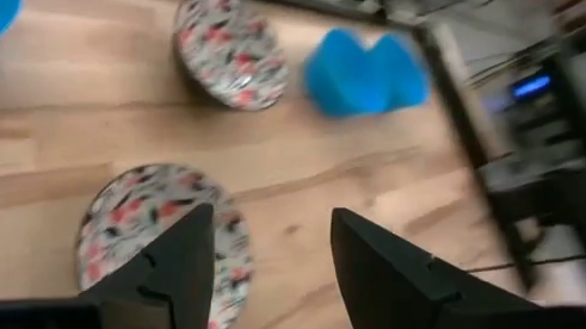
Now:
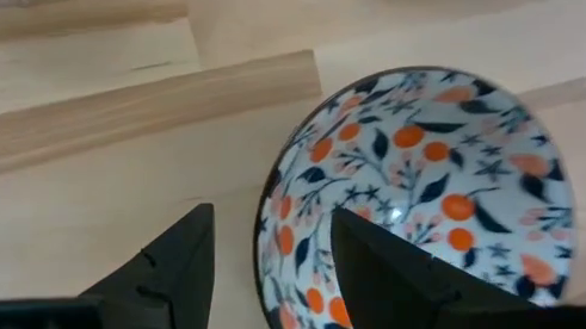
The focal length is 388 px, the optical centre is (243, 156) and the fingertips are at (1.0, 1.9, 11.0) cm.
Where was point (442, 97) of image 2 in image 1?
[180, 180]
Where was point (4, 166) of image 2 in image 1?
out of view
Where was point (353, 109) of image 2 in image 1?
[134, 186]
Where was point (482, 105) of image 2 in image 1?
[199, 185]
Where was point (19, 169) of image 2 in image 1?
out of view
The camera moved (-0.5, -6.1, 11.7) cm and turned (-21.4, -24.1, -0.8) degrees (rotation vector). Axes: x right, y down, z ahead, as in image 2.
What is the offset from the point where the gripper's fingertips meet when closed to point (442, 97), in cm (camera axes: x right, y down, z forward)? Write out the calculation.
In image 1: (180, 180)
Lens distortion: small
Corrected for the turn = (180, 180) rotated by (21.4, 24.1, 0.8) degrees = (350, 28)
Parallax in x = 350 - 442 = -92 px
Pixels from centre = 350 - 243 = 107 px
Depth = (focal length × move right - pixels from centre × move ahead) / parallax = (388 × (-0.5) - 107 × 11.7) / (-92) = (-194 - 1251.9) / (-92) = -1445.9 / (-92) = 15.7 cm
Right of the camera = (x - centre x) × depth / focal length = (442 - 243) × 15.7 / 388 = 8.1 cm
Down from the camera = (y - centre y) × depth / focal length = (97 - 156) × 15.7 / 388 = -2.4 cm
From the fingertips = (right, down, depth) - fingertips = (8.1, -2.4, 15.7) - (1.0, 1.9, 11.0) = (7.1, -4.3, 4.7) cm
Would closing now pinch that exact spot? no
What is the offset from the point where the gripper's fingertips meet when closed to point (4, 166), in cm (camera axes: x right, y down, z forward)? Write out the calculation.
In image 1: out of view, so can't triangulate
Depth by eye ≈ 16.4 cm
Right of the camera = (x - centre x) × depth / focal length = (4 - 243) × 16.4 / 388 = -10.1 cm
Down from the camera = (y - centre y) × depth / focal length = (166 - 156) × 16.4 / 388 = 0.4 cm
From the fingertips = (right, down, depth) - fingertips = (-10.1, 0.4, 16.4) - (1.0, 1.9, 11.0) = (-11.1, -1.5, 5.4) cm
Would closing now pinch that exact spot? no
